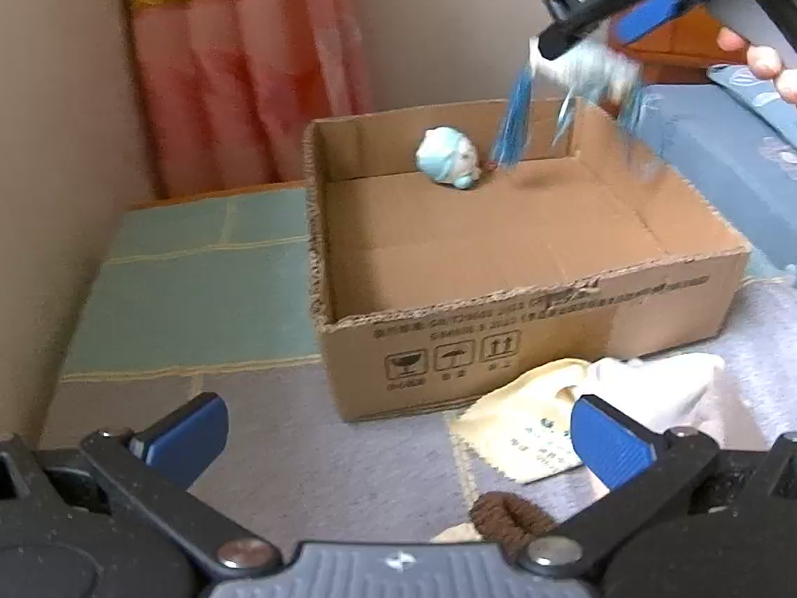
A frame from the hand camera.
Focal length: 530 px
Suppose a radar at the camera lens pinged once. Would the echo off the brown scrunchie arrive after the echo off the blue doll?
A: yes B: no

B: no

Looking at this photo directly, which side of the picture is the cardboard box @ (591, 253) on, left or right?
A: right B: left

A: right

